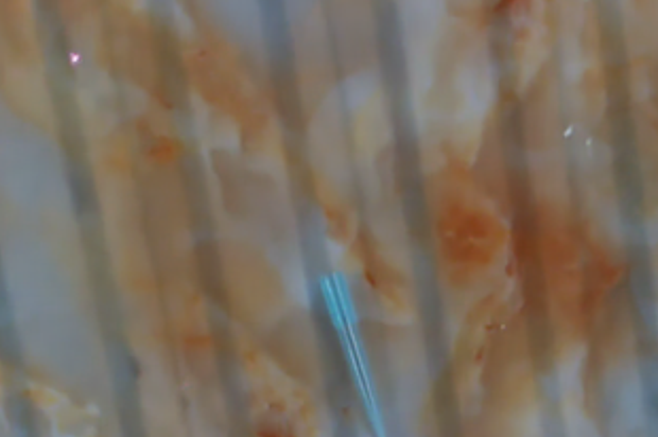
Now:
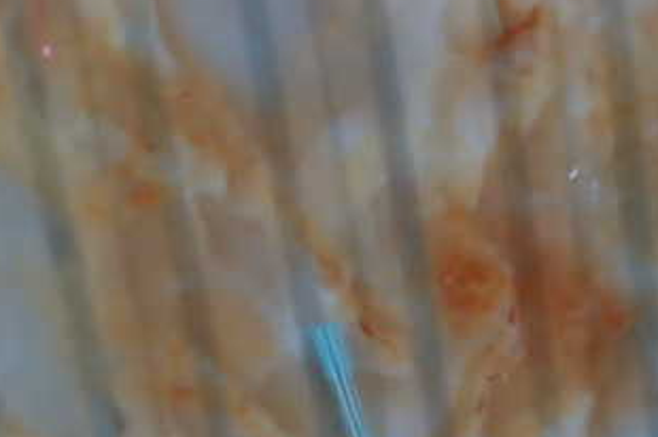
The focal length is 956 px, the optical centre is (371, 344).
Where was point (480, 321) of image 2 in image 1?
[479, 272]
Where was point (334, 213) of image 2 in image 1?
[341, 167]
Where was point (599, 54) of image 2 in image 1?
[591, 18]
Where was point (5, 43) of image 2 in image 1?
[34, 5]
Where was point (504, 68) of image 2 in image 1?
[501, 32]
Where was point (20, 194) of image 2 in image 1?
[45, 147]
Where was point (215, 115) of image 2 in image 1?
[229, 74]
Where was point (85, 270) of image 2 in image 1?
[105, 221]
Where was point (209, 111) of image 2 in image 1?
[223, 70]
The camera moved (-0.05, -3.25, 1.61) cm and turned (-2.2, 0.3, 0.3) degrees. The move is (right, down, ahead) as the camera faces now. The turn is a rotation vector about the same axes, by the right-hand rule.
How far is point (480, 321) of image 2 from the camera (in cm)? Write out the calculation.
Same point in image 1: (479, 272)
Lens distortion: small
With the camera's turn undone = (479, 272) rotated by (2.2, -0.3, -0.3) degrees = (474, 234)
Shift in y = 234 - 321 = -87 px
Pixels from centre = 234 - 344 = -110 px
Depth = (focal length * move down - pixels from centre * move ahead) / shift = (956 * (-3.25) - (-110) * 1.61) / (-87) = (-3107 - (-177.1)) / (-87) = -2929.9 / (-87) = 33.7 cm
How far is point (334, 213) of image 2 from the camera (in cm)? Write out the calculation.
Same point in image 1: (341, 167)
Lens distortion: small
With the camera's turn undone = (341, 167) rotated by (2.2, -0.3, -0.3) degrees = (335, 129)
Shift in y = 129 - 213 = -84 px
Pixels from centre = 129 - 344 = -215 px
Depth = (focal length * move down - pixels from centre * move ahead) / shift = (956 * (-3.25) - (-215) * 1.61) / (-84) = (-3107 - (-346.15)) / (-84) = -2760.85 / (-84) = 32.9 cm
